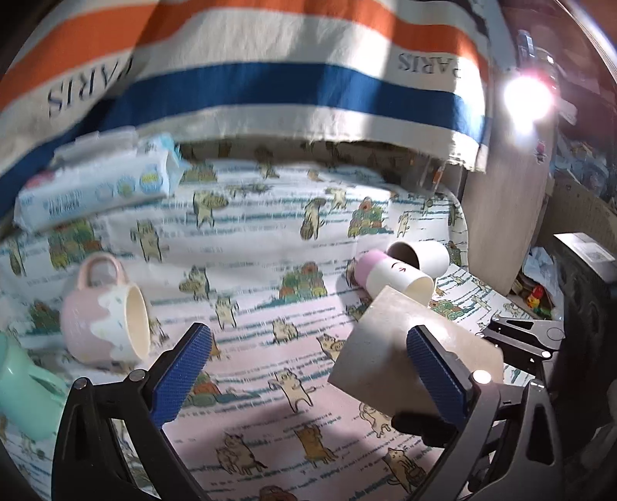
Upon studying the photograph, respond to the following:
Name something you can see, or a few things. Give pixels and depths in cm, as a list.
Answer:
- cat-print cloth (269,239): 28.4 cm
- striped hanging (269,89): 24.5 cm

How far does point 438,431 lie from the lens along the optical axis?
0.290 feet

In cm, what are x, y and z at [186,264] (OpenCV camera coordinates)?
(-13.9, 0.8, 24.8)

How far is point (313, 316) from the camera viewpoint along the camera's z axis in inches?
12.25

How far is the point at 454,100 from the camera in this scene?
25.5 cm

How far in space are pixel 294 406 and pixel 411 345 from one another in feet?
0.476

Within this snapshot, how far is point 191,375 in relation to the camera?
82 mm

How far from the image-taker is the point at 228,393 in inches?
7.40

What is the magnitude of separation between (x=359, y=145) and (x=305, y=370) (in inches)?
18.13

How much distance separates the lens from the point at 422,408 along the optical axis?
10.2 cm

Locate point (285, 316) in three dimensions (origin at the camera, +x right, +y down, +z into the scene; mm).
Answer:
(-28, 78, 305)

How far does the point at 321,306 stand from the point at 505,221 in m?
0.433

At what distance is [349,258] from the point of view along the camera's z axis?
0.375m

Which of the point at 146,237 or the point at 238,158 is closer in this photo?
the point at 146,237

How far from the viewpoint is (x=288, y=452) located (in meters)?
0.147

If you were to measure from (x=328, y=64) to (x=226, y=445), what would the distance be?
423mm

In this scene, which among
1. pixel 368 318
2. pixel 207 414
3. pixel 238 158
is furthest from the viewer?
pixel 238 158

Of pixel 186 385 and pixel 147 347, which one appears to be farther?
pixel 147 347
